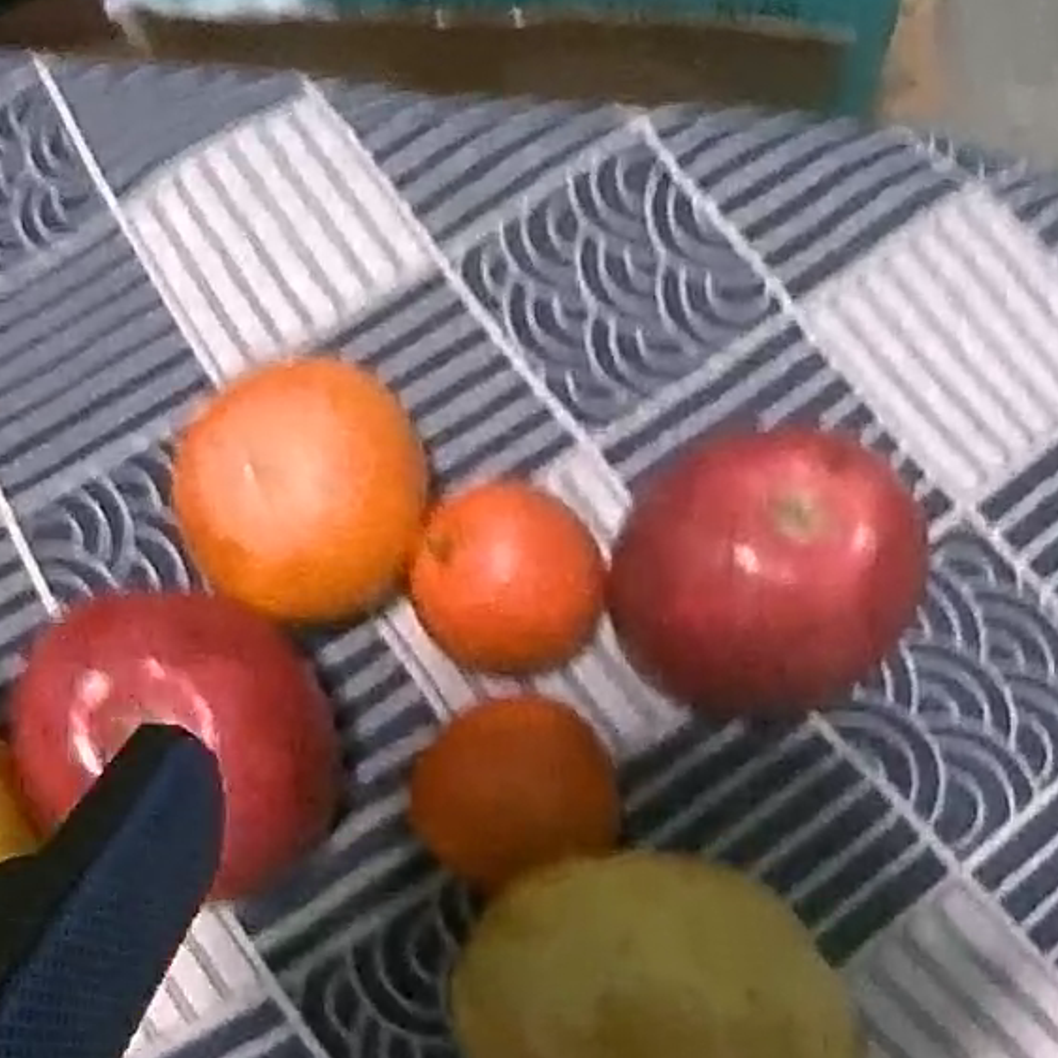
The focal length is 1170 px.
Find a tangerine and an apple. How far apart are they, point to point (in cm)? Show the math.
Tangerine: at (512, 789), depth ≈ 23.0 cm
Apple: at (262, 731), depth ≈ 21.7 cm
Gap in the image plane ≈ 5.1 cm
Depth gap = 23.0 − 21.7 = 1.3 cm
Total distance = √(gap in the image plane² + depth gap²) = √(5.1² + 1.3²) = 5.3 cm
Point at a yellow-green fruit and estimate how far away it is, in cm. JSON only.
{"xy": [654, 1015], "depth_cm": 18.5}
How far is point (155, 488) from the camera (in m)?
0.29
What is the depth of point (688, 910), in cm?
20.0
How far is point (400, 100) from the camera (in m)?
0.34
